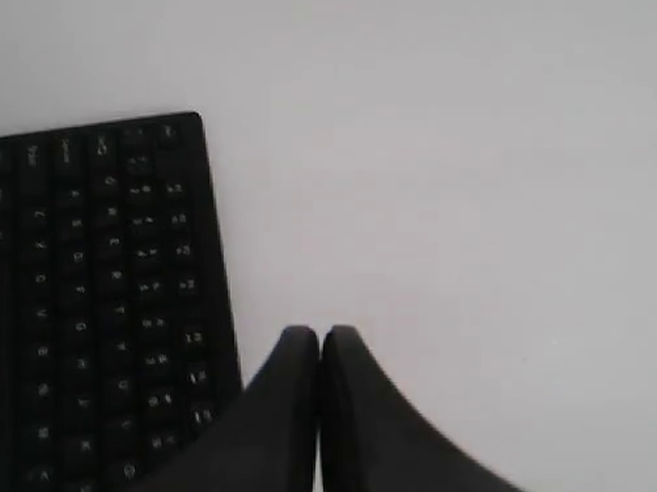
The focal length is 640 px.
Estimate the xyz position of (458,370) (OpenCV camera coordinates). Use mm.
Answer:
(70, 67, 352)

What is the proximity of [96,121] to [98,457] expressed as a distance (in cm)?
20.5

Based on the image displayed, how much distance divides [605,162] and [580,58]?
8.4 cm

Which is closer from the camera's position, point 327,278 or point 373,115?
point 327,278

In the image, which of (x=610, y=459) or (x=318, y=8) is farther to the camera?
(x=318, y=8)

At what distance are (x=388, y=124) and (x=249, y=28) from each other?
119 millimetres

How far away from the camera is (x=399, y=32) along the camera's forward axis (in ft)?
1.464

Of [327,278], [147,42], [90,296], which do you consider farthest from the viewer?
[147,42]

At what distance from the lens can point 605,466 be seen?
33.8 centimetres

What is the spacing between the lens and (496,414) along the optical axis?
0.344 metres

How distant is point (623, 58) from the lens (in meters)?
0.451

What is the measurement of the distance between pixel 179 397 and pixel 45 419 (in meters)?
0.063

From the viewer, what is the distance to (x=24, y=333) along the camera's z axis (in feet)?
1.063

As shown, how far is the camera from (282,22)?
17.40 inches

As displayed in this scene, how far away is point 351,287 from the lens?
0.366 metres

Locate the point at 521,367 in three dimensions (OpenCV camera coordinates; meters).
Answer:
(0.104, 0.065, 0.356)

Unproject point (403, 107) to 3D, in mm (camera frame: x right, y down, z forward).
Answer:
(49, -90, 420)

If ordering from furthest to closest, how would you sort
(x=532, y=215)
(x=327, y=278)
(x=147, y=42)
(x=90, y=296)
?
1. (x=147, y=42)
2. (x=532, y=215)
3. (x=327, y=278)
4. (x=90, y=296)

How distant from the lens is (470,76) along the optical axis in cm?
43.5

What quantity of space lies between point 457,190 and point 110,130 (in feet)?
0.693

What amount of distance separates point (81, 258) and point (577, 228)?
0.286 meters

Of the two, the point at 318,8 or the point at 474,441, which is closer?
the point at 474,441

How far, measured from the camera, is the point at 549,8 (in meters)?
0.465
